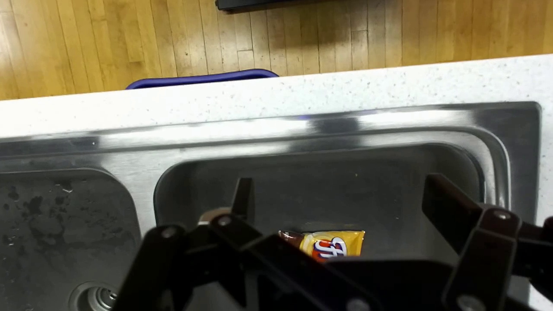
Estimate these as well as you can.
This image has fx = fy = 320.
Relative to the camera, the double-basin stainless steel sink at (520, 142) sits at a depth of thirty-one centimetres.
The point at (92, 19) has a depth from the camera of one hundred fifteen centimetres.
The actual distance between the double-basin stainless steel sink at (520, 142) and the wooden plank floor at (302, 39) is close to ninety-two centimetres.
